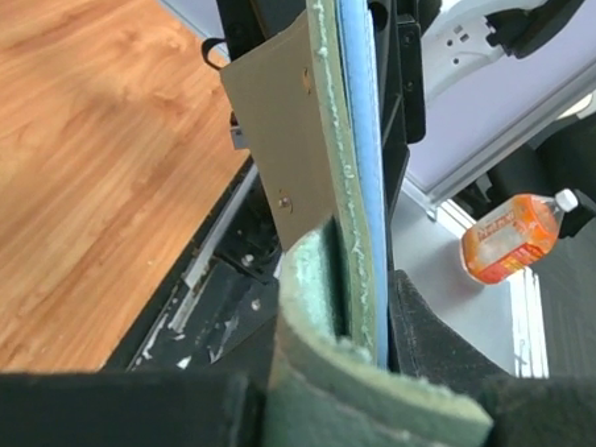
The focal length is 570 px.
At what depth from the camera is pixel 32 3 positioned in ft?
2.150

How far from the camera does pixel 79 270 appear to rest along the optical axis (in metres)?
0.521

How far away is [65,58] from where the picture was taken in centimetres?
64.1

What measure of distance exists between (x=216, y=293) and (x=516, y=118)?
21.11 inches

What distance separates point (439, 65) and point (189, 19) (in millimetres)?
468

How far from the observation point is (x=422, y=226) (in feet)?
2.991

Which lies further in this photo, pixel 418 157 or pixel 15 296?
pixel 418 157

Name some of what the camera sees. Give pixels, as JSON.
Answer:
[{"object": "holder", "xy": [323, 137]}]

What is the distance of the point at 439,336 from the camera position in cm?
9.1

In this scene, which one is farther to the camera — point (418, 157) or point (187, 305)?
point (418, 157)

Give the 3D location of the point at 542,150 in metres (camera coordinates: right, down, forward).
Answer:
(1.185, -0.349, 2.618)

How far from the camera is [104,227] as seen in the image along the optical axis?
55.8 cm

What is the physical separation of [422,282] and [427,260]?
0.055 metres

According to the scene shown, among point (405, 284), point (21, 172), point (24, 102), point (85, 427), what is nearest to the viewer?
point (85, 427)

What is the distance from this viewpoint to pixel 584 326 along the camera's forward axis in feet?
9.805

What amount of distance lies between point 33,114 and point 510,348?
2.390 feet

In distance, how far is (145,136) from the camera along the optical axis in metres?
0.649

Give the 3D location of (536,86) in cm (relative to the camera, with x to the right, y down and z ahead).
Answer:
(35.2, -20.2, 79.6)
